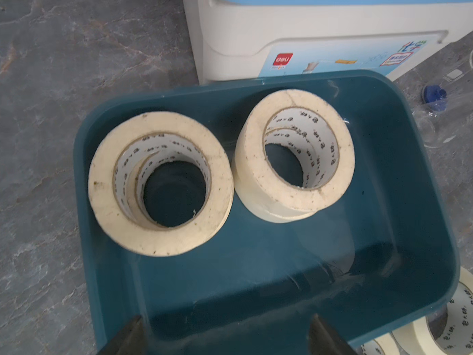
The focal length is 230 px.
Operator: Was the camera aimed too far right to have the roll beneath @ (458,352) centred?
Robot: no
Operator: If this photo were rotated 360 degrees, which side would the roll beneath be on, left or right?
Robot: right
